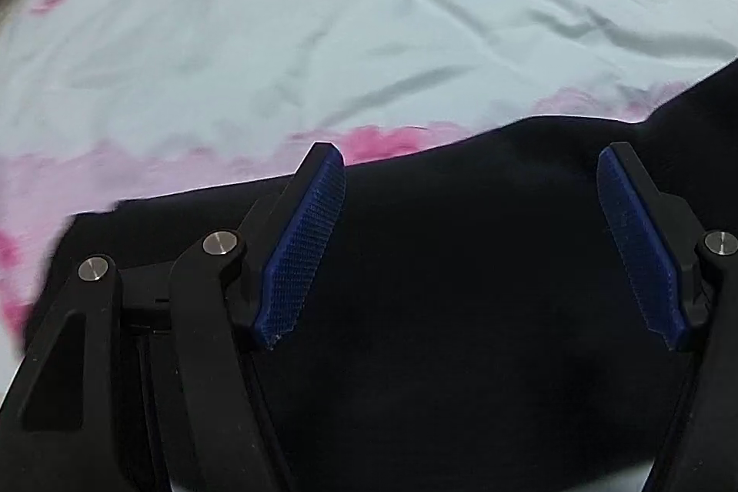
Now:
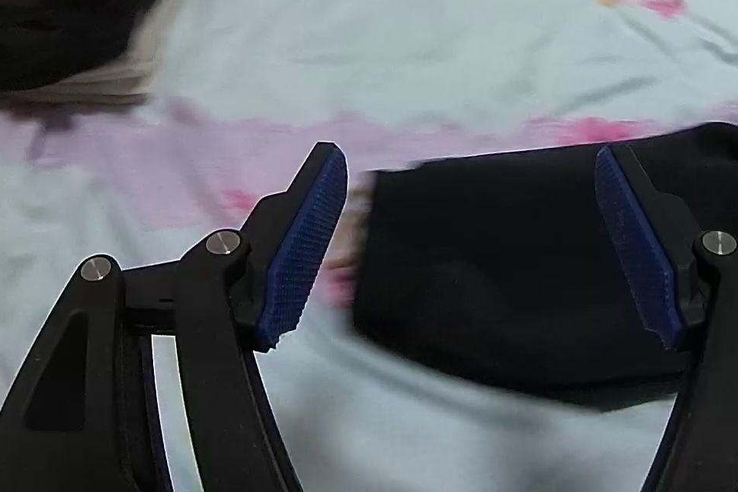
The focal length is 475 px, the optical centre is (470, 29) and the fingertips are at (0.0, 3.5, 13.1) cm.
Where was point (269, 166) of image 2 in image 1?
[33, 205]
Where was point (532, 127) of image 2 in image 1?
[290, 145]
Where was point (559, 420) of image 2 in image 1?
out of view
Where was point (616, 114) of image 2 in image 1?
[401, 119]
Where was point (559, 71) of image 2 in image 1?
[332, 71]
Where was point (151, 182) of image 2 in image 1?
out of view
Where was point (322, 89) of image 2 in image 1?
[89, 115]
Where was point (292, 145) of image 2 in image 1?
[55, 181]
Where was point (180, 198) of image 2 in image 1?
out of view
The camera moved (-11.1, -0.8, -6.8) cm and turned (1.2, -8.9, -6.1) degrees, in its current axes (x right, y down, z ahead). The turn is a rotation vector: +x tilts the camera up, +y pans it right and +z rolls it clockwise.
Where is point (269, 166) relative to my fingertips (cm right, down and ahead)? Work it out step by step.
Same point in image 1: (33, 205)
Lens distortion: too large to triangulate
Estimated depth ≈ 28.4 cm
Right of the camera ≈ -13.2 cm
Down from the camera ≈ 9.0 cm
Offset = (right, down, depth) − fingertips = (-13.2, 9.0, 28.4) − (0.0, 3.5, 13.1) = (-13.2, 5.5, 15.3) cm
Would closing now pinch that exact spot? no
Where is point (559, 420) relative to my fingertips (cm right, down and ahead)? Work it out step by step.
Same point in image 1: out of view, so can't triangulate
Estimated depth ≈ 14.2 cm
Right of the camera ≈ 3.6 cm
Down from the camera ≈ 15.9 cm
Offset = (right, down, depth) − fingertips = (3.6, 15.9, 14.2) − (0.0, 3.5, 13.1) = (3.6, 12.4, 1.1) cm
Would closing now pinch that exact spot? no
